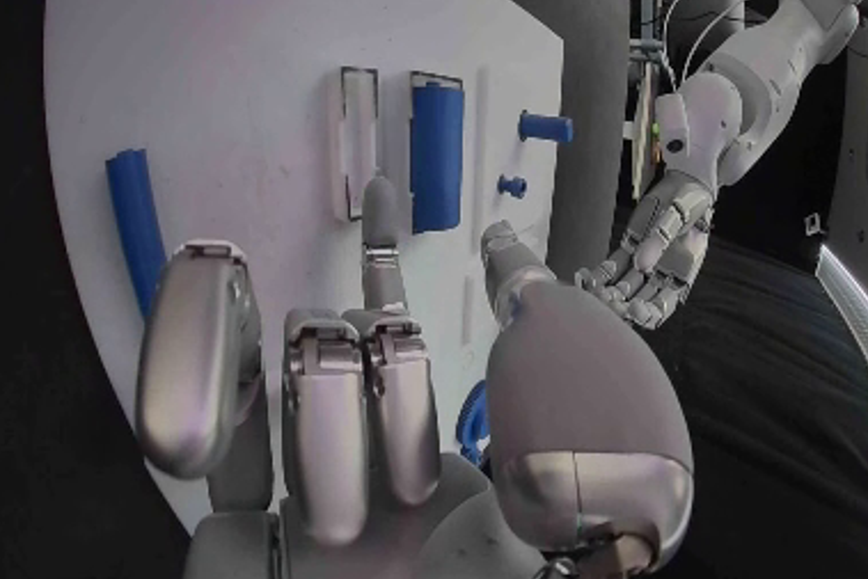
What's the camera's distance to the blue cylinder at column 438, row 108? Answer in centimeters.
13.3 centimeters from the camera.
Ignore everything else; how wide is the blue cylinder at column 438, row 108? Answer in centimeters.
My estimate is 2.5 centimeters.
